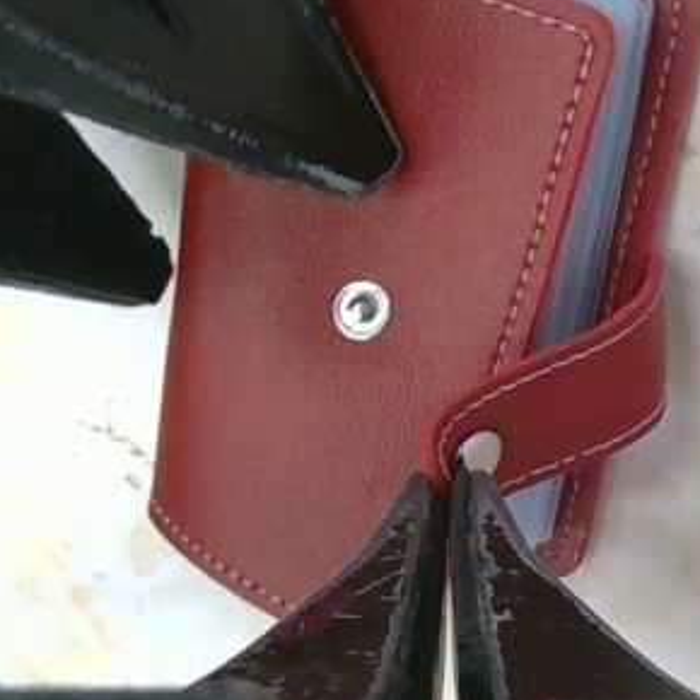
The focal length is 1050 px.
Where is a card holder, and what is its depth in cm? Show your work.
Position in the image: (360, 307)
Opposite edges: (182, 245), (661, 302)
Size in the image = sqrt((661 - 182)^2 + (302 - 245)^2) = 482 px
Real size: about 7.8 cm
Depth = focal length * real size / size in the image = 1050 * 7.8 / 482 = 17.0 cm
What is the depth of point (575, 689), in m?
0.08
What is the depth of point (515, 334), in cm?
14.9
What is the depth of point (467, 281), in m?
0.15
